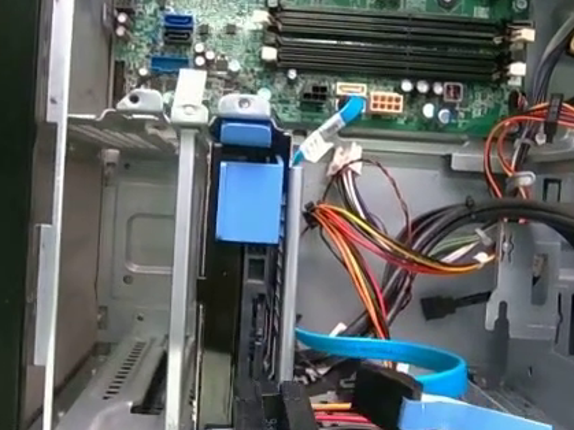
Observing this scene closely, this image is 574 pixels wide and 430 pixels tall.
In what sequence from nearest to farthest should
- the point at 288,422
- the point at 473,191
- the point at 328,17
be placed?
the point at 288,422
the point at 328,17
the point at 473,191

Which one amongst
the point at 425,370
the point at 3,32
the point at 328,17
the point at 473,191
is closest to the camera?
the point at 3,32

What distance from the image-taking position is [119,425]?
20.0cm

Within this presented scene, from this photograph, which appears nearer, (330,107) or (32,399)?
(32,399)

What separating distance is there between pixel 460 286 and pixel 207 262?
21.2 centimetres

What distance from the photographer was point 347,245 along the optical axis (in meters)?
0.274

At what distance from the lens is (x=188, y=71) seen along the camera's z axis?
0.258 meters

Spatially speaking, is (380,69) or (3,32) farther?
(380,69)

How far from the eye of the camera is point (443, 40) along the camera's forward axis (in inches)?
12.51

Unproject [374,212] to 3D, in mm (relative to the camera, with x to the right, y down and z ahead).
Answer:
(53, -1, 335)

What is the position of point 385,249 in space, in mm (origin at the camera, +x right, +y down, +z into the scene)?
(47, 16, 264)

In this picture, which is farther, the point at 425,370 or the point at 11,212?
the point at 425,370

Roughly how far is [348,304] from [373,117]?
114 mm

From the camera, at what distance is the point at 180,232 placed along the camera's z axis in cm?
18.0

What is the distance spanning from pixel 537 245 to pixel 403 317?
9.2 cm

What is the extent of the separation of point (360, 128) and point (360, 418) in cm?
19.4

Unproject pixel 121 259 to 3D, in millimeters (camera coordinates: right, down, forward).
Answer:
(-101, 27, 324)

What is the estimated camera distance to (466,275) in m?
0.343

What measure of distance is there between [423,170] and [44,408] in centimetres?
24.9

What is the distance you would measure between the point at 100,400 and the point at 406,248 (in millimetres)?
154

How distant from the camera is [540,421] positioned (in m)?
0.291

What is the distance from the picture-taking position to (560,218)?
0.259 meters

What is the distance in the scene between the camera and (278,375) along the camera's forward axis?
0.190 meters
